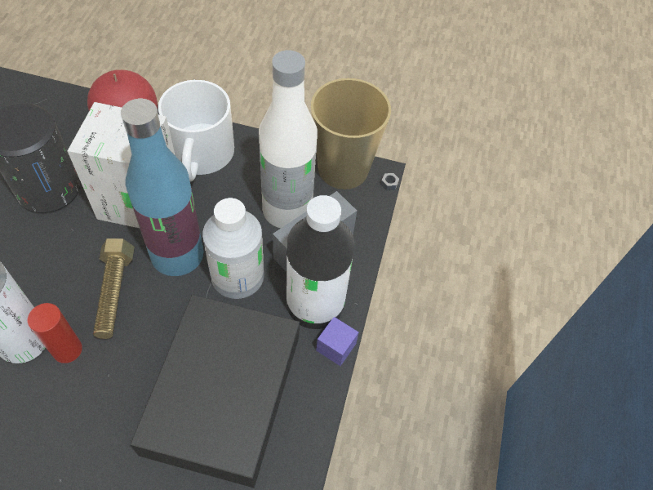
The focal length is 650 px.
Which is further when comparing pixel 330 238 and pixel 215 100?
pixel 215 100

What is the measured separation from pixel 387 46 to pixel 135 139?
1466 millimetres

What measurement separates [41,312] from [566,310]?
1183 millimetres

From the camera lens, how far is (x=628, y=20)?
2020 millimetres

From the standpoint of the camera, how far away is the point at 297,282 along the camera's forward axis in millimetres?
629

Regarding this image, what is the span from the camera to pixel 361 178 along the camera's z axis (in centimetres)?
79.3

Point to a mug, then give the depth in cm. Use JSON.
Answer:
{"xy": [199, 113], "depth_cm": 82.6}

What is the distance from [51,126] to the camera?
0.691m

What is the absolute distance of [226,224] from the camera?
618mm

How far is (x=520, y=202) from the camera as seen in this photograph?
162.2cm

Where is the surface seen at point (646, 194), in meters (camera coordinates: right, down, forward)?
(0.817, -0.128, 1.657)

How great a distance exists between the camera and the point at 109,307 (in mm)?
678

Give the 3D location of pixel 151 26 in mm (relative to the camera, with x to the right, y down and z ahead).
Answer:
(-508, -633, 1883)

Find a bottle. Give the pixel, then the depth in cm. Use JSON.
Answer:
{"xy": [160, 193], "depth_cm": 60.4}

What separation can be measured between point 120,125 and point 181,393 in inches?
11.12

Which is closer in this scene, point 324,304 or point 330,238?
point 330,238

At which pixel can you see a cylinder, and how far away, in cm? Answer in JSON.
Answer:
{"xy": [55, 332], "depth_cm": 61.1}

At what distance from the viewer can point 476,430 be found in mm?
1310

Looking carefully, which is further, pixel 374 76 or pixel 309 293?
pixel 374 76

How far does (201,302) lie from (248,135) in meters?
0.269
